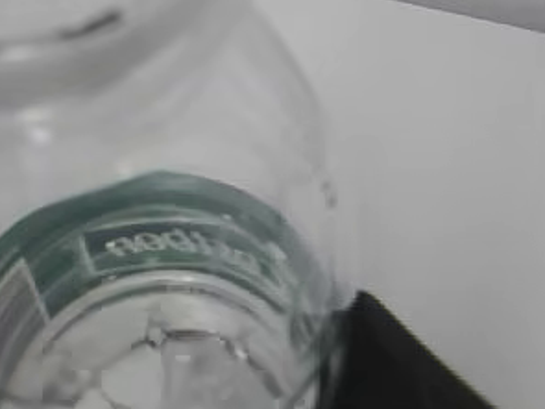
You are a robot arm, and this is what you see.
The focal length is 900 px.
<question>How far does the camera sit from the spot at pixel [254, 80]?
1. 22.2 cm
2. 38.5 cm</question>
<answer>2</answer>
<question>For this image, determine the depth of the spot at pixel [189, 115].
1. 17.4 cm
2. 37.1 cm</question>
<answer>2</answer>
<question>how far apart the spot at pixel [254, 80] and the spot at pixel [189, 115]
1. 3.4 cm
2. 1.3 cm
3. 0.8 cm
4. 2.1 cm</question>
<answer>1</answer>
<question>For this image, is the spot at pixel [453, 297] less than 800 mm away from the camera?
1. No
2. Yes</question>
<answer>2</answer>
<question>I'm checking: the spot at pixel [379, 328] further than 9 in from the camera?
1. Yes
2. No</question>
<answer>2</answer>
